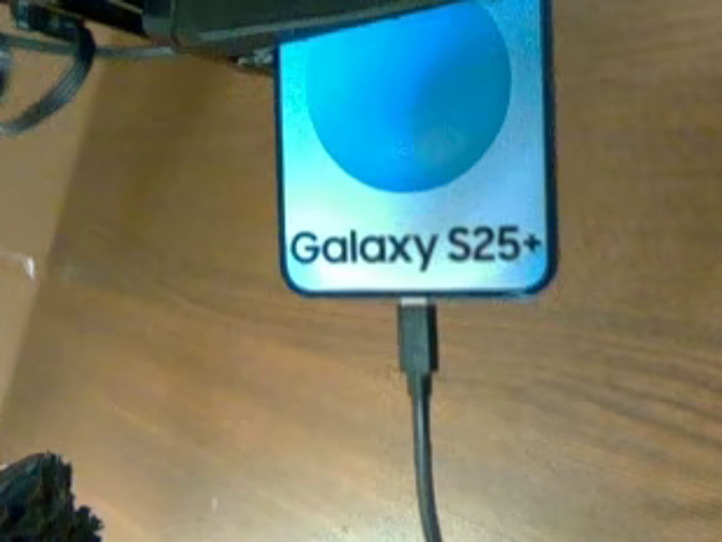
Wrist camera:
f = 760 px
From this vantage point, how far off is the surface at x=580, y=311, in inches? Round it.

14 inches

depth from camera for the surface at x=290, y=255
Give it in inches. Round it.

8 inches

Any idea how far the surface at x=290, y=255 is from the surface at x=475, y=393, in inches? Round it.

9 inches

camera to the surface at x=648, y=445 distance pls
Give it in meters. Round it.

0.32 meters

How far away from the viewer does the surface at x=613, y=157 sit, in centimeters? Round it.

37 centimeters

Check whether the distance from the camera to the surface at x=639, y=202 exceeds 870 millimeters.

no

